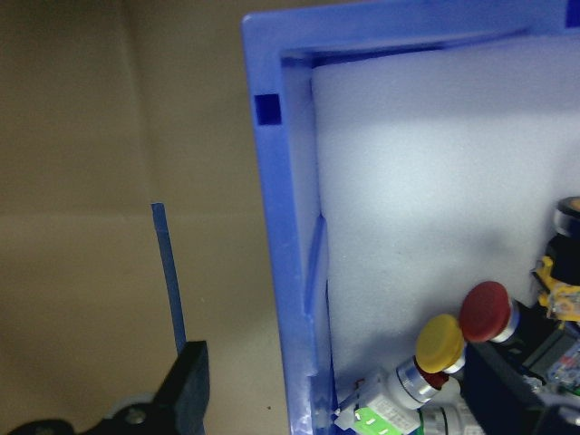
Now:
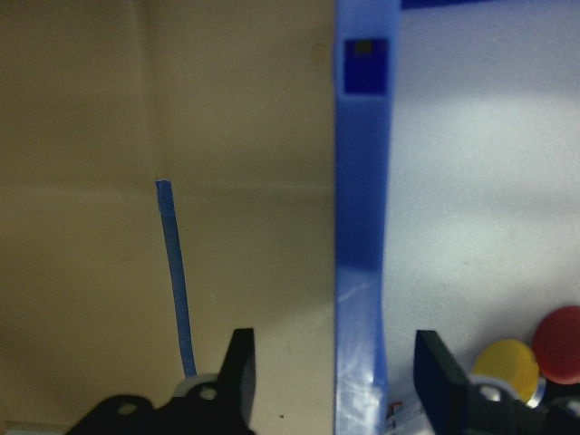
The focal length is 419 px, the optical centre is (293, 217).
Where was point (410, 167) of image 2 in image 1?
[346, 179]
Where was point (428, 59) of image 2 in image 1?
[349, 98]
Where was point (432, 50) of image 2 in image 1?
[351, 91]
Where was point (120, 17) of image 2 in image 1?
[120, 81]
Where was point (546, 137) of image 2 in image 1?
[443, 150]
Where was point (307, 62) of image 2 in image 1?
hidden
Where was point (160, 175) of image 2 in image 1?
[155, 198]
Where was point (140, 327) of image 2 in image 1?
[141, 331]
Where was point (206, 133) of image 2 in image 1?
[189, 164]
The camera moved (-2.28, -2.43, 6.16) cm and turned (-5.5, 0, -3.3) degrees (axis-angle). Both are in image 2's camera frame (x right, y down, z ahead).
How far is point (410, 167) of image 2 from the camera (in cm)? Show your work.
In image 1: (346, 179)
Lens distortion: small
Corrected for the turn = (346, 179) rotated by (5.5, 0, 3.3) degrees = (350, 141)
Disparity in x = 350 - 410 = -60 px
Pixels from centre = 350 - 293 = 57 px
Depth = (focal length * move right - pixels from centre * move ahead) / disparity = (419 * (-2.28) - 57 * 6.16) / (-60) = (-955.32 - 351.12) / (-60) = -1306.44 / (-60) = 21.8 cm
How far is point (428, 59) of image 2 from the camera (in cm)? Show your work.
In image 1: (349, 98)
Lens distortion: small
Corrected for the turn = (349, 98) rotated by (5.5, 0, 3.3) degrees = (359, 57)
Disparity in x = 359 - 428 = -69 px
Pixels from centre = 359 - 293 = 66 px
Depth = (focal length * move right - pixels from centre * move ahead) / disparity = (419 * (-2.28) - 66 * 6.16) / (-69) = (-955.32 - 406.56) / (-69) = -1361.88 / (-69) = 19.7 cm
